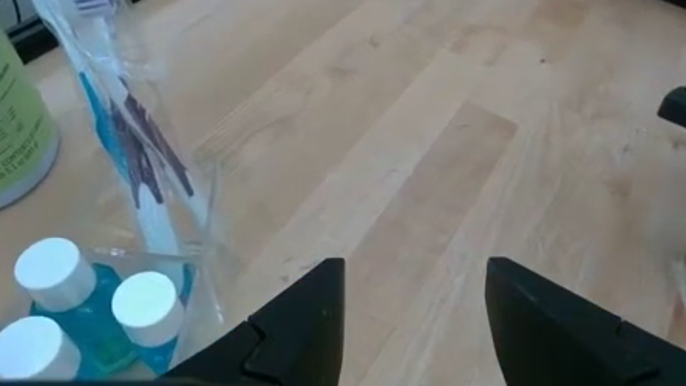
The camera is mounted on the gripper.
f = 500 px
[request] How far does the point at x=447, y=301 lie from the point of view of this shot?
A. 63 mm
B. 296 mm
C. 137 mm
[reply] B
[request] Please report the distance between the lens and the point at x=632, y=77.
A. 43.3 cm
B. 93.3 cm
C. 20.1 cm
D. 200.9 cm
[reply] A
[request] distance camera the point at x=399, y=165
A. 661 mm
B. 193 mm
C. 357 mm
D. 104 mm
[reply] C
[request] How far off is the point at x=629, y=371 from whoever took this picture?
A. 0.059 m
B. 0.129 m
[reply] A
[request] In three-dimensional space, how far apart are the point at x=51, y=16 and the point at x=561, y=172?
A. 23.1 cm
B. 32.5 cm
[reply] B
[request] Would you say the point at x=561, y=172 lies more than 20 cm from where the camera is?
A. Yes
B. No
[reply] A
